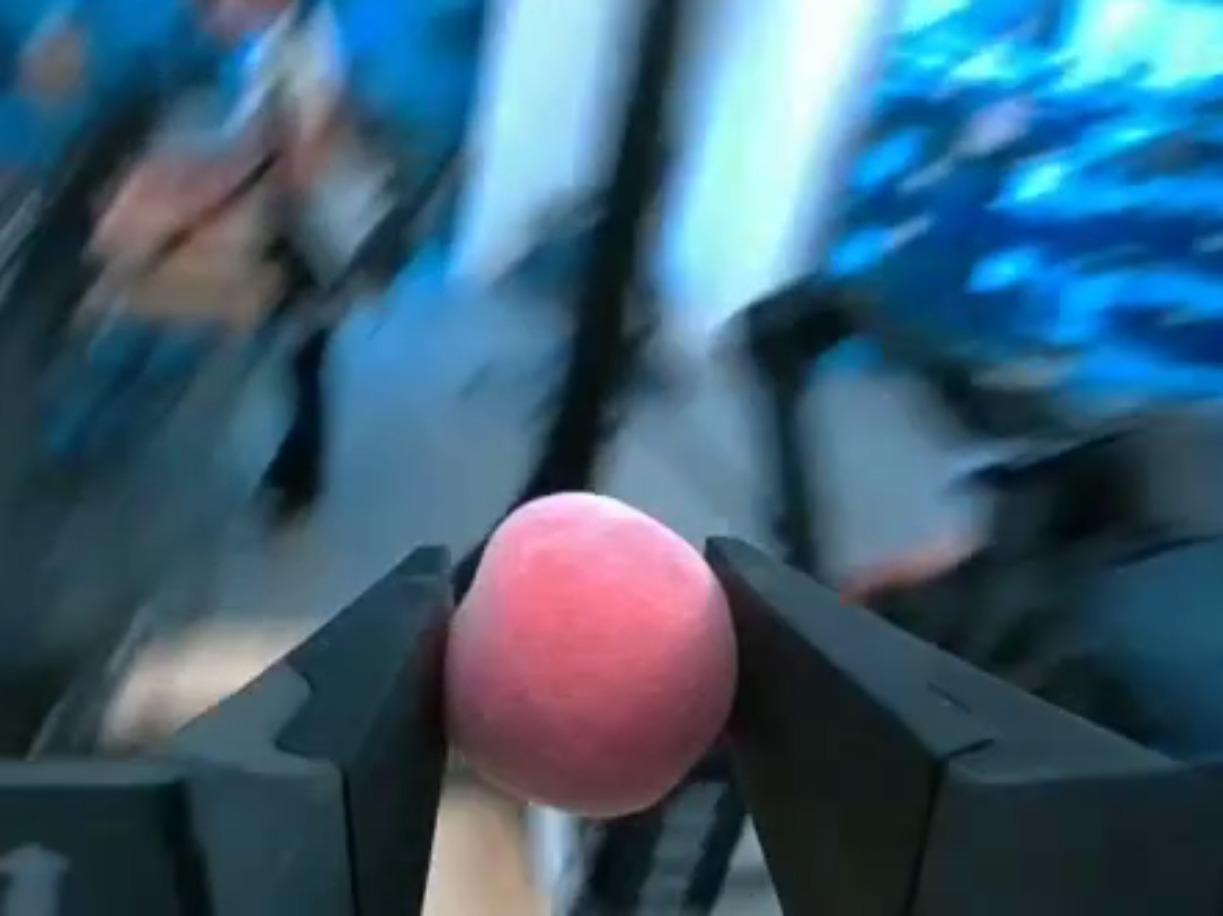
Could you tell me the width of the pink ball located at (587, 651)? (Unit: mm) about 30 millimetres
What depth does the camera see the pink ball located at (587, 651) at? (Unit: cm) about 8.9 centimetres
